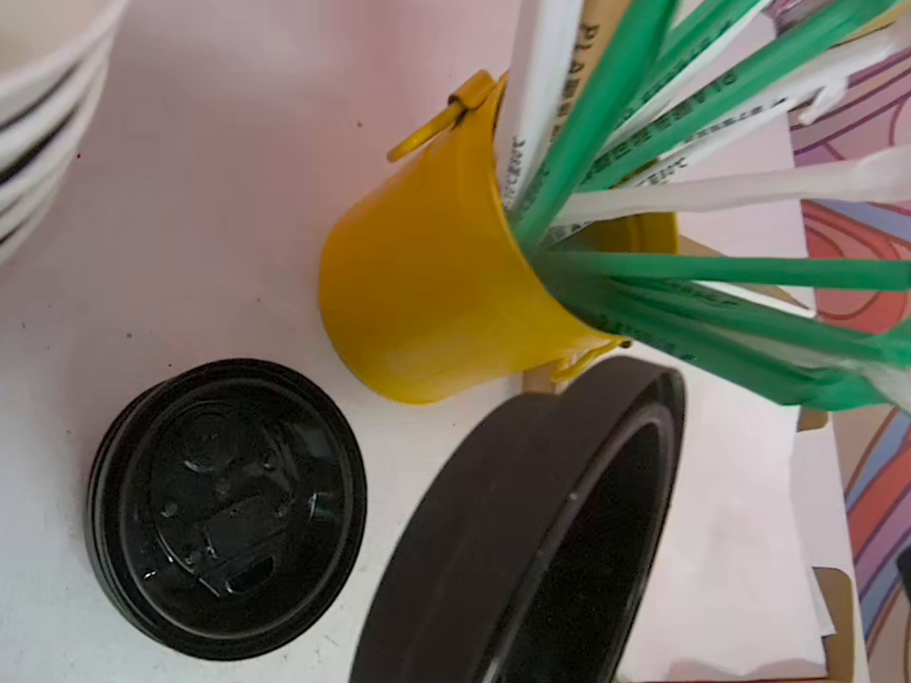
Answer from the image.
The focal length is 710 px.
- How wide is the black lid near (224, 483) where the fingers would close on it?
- 9.1 centimetres
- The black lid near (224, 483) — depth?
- 24.0 centimetres
